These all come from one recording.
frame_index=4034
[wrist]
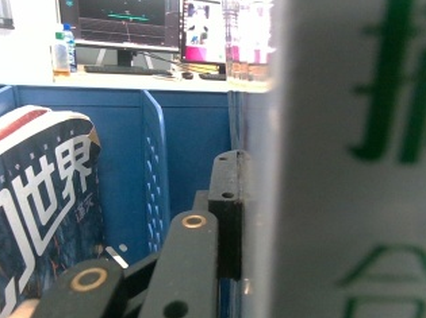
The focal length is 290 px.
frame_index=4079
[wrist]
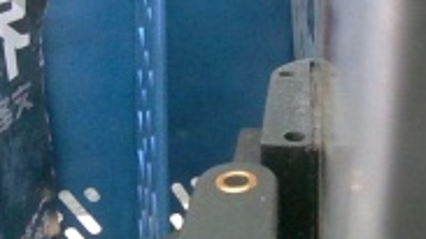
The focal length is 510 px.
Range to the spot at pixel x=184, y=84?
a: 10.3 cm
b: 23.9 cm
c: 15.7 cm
b
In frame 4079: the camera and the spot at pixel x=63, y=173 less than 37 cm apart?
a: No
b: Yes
b
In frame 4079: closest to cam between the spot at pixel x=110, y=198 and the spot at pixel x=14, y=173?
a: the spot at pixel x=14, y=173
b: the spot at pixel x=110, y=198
a
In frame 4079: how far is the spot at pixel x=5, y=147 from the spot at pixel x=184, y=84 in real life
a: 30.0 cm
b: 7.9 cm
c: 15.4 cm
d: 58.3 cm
b
